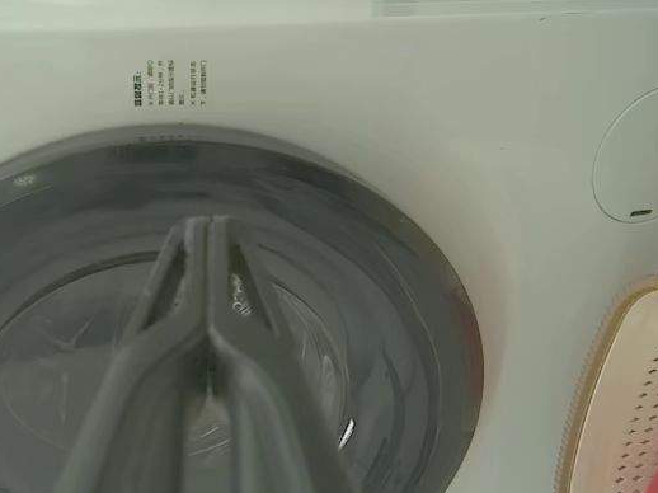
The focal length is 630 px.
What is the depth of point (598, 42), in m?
0.431
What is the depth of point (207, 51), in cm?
39.8
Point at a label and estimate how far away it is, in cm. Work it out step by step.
Pixel: (170, 80)
Edges: (132, 83), (207, 83)
Size in pixels = 207 - 132 = 75 px
Real size ≈ 4.8 cm
Distance from the camera = focal length × real size / size in pixels = 630 × 4.8 / 75 = 40.3 cm
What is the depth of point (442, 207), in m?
0.461
